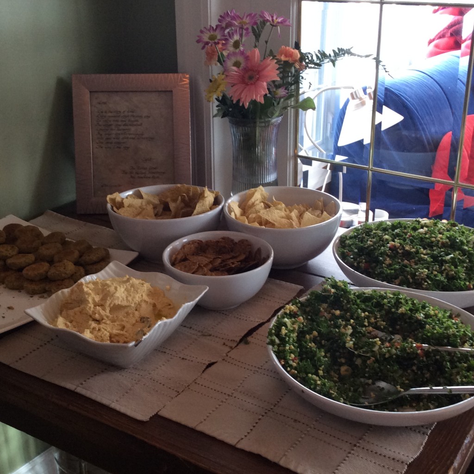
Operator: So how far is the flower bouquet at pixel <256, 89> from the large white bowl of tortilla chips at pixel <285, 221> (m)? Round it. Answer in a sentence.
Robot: The flower bouquet at pixel <256, 89> and the large white bowl of tortilla chips at pixel <285, 221> sit about 0.2 m from each other.
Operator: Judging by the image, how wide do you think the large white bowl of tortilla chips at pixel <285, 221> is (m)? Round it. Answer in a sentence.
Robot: Measured across, the large white bowl of tortilla chips at pixel <285, 221> comes to 0.2 m.
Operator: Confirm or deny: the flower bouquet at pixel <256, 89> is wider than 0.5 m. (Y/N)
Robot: N
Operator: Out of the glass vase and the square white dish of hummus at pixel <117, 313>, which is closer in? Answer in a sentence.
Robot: Of the two, the glass vase and the square white dish of hummus at pixel <117, 313>, the one nearest the camera is the square white dish of hummus.
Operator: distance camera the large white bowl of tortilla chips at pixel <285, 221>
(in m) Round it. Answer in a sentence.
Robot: The estimated depth of the large white bowl of tortilla chips at pixel <285, 221> from the camera is 1.5 m.
